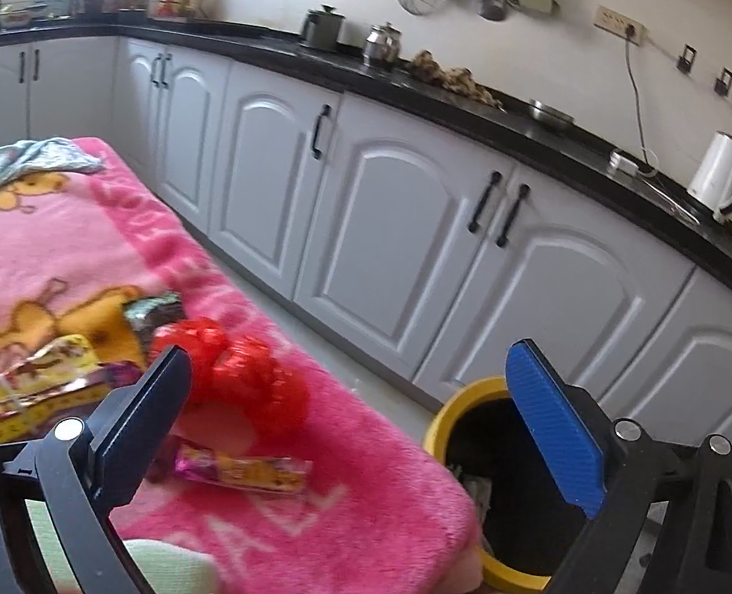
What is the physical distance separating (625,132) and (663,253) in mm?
595

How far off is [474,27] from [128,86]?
1354mm

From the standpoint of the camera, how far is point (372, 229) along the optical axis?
0.85 meters

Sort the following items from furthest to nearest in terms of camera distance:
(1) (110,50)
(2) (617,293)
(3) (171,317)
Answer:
(1) (110,50) > (2) (617,293) > (3) (171,317)

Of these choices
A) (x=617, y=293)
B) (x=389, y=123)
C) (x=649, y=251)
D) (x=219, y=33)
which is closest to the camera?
(x=649, y=251)

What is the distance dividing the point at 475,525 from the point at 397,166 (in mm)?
670

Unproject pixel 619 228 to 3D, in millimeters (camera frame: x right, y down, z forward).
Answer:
(444, -103, 565)

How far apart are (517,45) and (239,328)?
1.17 metres

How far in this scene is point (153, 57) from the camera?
1043 mm

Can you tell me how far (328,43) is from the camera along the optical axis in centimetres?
117.3

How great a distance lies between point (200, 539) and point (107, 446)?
0.17 metres

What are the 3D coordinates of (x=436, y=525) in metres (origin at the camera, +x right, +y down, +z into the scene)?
(0.050, 0.161, 0.233)

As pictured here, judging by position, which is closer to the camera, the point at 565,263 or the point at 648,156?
the point at 565,263

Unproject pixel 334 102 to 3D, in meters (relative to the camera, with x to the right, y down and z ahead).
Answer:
(-0.066, -0.422, 0.766)

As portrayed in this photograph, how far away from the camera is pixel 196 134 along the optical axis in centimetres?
106.1

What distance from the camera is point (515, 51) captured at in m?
0.96

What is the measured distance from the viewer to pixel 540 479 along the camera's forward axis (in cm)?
46.6

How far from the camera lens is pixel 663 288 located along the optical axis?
553mm

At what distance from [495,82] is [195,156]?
99.9cm

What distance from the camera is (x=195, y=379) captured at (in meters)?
0.23

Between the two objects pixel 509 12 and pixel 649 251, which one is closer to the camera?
pixel 649 251

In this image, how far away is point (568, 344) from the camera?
0.70 metres

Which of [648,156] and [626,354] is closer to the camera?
[626,354]
